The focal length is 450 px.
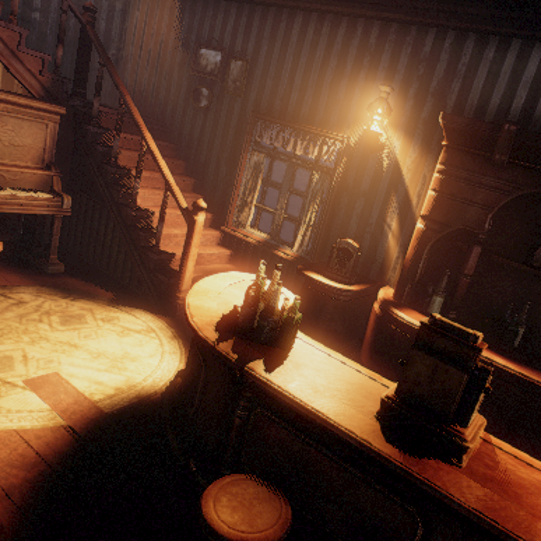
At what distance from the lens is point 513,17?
3.97m

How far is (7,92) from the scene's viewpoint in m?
5.29

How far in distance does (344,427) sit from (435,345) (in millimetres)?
603

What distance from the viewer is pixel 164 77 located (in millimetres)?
7116

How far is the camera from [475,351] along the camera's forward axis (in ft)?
6.64

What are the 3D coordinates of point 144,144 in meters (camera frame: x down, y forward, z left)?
(-1.45, 5.47, 1.42)

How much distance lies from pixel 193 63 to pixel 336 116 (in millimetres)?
2550

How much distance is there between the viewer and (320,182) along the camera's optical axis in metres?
5.47

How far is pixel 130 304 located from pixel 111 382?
1.67 meters

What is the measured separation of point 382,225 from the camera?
504 cm

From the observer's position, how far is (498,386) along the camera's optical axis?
358cm

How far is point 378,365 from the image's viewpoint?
171 inches

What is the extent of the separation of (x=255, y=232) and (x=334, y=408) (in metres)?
4.10

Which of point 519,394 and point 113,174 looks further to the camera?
point 113,174

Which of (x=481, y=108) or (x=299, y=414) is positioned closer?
(x=299, y=414)

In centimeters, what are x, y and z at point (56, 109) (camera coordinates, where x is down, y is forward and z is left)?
(-184, 556, 240)

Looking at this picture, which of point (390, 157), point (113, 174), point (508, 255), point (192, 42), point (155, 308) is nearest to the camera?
point (508, 255)

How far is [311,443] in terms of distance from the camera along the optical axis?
237cm

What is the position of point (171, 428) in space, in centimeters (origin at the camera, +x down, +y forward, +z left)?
(109, 319, 66)

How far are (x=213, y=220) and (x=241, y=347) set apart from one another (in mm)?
4136

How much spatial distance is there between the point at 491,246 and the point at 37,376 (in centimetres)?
415

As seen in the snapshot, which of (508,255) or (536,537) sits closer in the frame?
(536,537)

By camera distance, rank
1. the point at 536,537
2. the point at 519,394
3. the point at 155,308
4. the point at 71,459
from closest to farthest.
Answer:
the point at 536,537 → the point at 71,459 → the point at 519,394 → the point at 155,308
